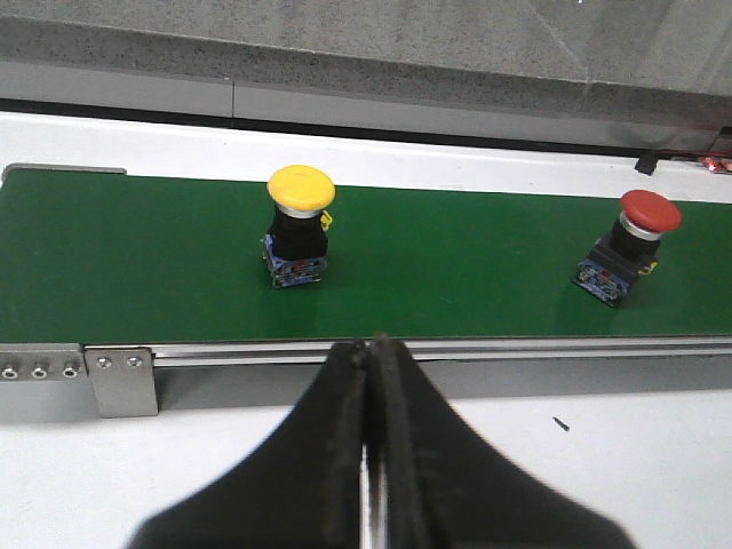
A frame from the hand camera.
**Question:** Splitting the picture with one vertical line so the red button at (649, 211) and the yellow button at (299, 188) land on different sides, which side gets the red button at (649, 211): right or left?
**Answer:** right

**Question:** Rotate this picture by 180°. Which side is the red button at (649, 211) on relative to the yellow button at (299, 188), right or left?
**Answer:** left

